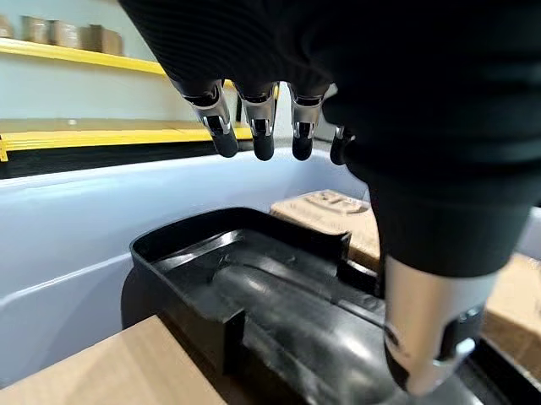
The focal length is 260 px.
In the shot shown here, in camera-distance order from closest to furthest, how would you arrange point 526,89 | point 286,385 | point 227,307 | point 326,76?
point 526,89 < point 326,76 < point 286,385 < point 227,307

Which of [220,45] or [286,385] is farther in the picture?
[286,385]

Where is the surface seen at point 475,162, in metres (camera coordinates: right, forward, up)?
(0.035, 0.046, 0.010)

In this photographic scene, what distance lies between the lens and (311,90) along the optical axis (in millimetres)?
95

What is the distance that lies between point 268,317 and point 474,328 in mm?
149

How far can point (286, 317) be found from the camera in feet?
0.58

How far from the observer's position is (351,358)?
154mm

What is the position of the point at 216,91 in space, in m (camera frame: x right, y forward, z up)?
(-0.027, 0.121, 0.058)

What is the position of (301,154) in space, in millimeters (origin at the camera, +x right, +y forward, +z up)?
(17, 182, 43)

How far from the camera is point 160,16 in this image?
6.1 cm

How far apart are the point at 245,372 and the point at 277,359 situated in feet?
0.09

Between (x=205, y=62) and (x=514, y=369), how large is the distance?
0.687 feet

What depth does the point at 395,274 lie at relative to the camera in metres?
0.07

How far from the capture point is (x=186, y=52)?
71 millimetres

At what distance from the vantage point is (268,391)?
18.9 centimetres

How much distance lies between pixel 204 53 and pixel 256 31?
0.02 m

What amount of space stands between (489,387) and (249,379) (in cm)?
14.5

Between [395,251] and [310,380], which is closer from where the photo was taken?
[395,251]

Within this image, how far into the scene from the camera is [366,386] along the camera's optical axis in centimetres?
13.9

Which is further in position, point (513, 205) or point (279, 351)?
point (279, 351)

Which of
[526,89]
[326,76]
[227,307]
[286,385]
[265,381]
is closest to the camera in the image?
[526,89]

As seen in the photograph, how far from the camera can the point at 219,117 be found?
150 millimetres
